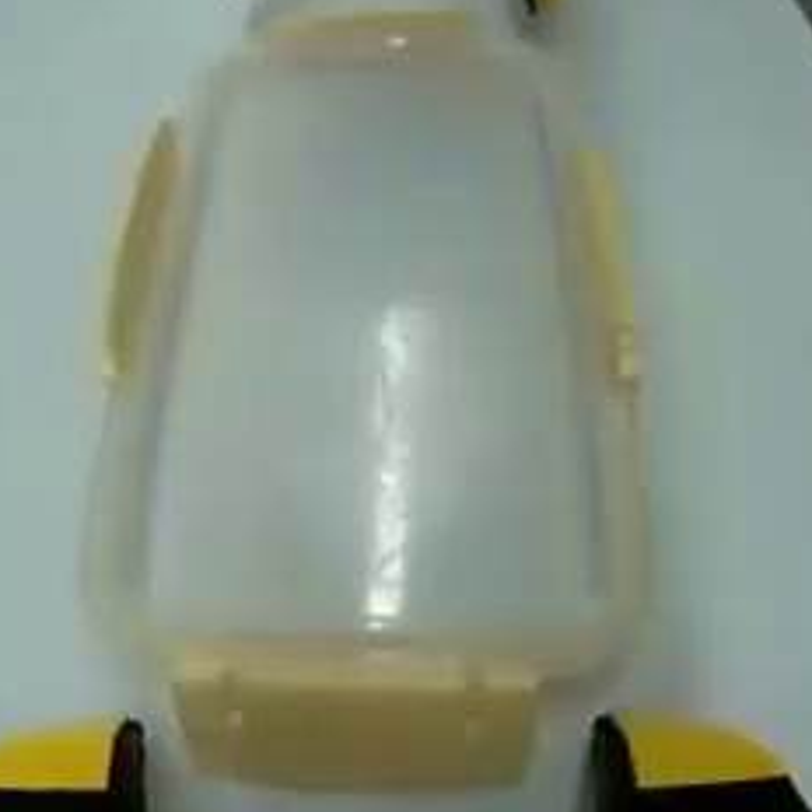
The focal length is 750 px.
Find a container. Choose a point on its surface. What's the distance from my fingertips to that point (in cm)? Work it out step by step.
Where the fingertips would meet: pixel (358, 664), depth ≈ 12.4 cm
Container: pixel (372, 540), depth ≈ 14.4 cm
Forward = object depth - fingertip depth = 14.4 - 12.4 = 2.0 cm
Right of the fingertips ≈ 0.2 cm
Down from the fingertips ≈ -1.8 cm
Straight-line distance = √(forward² + right² + down²) = √(2.0² + 0.2² + (-1.8)²) = 2.7 cm
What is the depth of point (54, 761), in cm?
8.7
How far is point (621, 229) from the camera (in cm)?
18.0
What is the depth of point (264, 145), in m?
0.197
